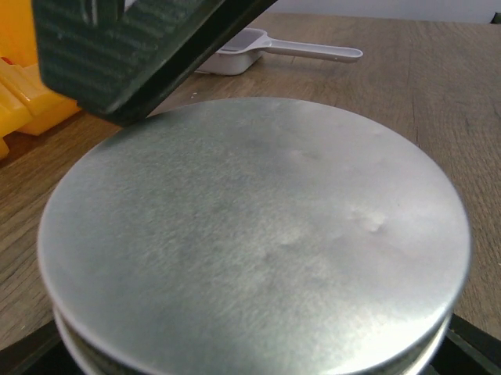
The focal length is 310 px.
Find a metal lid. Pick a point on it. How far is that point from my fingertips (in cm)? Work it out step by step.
Where the fingertips would meet: pixel (255, 301), depth ≈ 9.5 cm
Metal lid: pixel (236, 236), depth ≈ 5.7 cm
Forward = object depth - fingertip depth = 5.7 - 9.5 = -3.8 cm
Right of the fingertips ≈ -0.4 cm
Down from the fingertips ≈ -2.6 cm
Distance = sqrt(forward^2 + right^2 + down^2) = sqrt((-3.8)^2 + (-0.4)^2 + (-2.6)^2) = 4.6 cm
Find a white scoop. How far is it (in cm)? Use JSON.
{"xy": [240, 52], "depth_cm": 27.9}
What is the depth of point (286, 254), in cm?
5.4
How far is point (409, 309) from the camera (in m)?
0.05
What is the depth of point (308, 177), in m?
0.07
